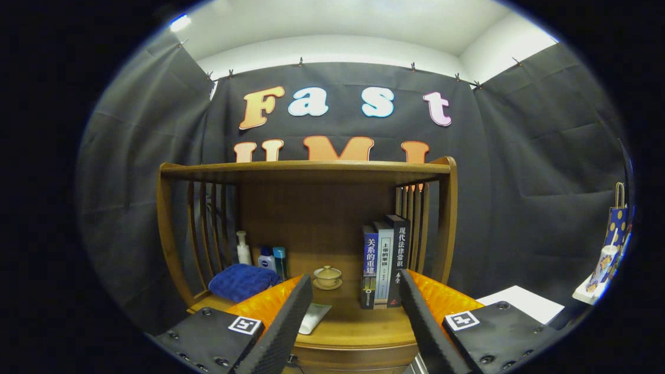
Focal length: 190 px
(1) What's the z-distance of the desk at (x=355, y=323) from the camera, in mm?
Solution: 341
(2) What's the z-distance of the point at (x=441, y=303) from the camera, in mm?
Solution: 75
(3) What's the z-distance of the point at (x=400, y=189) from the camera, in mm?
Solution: 547
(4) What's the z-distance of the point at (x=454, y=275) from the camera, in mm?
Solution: 851
